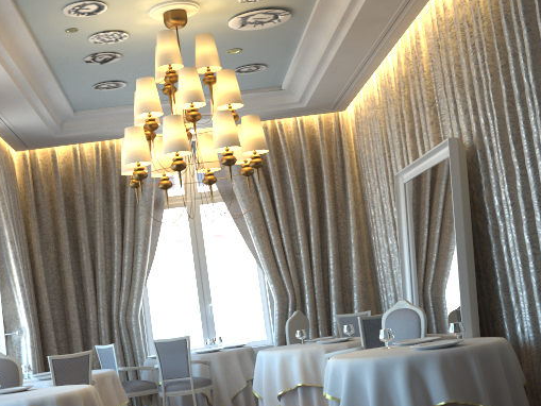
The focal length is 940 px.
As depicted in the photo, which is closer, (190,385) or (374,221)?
(190,385)

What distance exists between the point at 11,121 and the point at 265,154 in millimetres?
4074

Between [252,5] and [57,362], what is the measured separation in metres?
4.11

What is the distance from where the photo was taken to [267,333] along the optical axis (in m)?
14.2

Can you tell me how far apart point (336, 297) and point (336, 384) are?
19.6ft

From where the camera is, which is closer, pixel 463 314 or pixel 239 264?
pixel 463 314

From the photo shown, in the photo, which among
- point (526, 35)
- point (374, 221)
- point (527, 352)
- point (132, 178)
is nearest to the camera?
point (526, 35)

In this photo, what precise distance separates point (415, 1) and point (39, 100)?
15.2 ft

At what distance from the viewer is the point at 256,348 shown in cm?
1391

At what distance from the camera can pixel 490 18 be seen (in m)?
8.30

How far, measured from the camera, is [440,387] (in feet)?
23.8

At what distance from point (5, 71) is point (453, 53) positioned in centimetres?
448

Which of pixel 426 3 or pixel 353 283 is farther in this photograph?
pixel 353 283

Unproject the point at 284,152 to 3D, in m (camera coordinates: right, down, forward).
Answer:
(0.20, -0.75, 14.07)

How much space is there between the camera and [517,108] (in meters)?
7.69

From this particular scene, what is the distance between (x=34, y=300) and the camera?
43.5 feet

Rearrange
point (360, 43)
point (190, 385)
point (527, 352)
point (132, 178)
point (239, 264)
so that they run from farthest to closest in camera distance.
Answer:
1. point (239, 264)
2. point (190, 385)
3. point (360, 43)
4. point (132, 178)
5. point (527, 352)

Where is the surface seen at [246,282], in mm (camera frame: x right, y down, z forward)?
(-543, 1731, 20671)

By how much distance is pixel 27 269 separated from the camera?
42.7 feet

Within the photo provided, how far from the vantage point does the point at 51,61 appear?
406 inches

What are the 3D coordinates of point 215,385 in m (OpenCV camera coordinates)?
(-0.71, 2.32, 12.00)

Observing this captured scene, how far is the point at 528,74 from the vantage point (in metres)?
7.48

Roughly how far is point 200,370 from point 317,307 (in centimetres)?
249
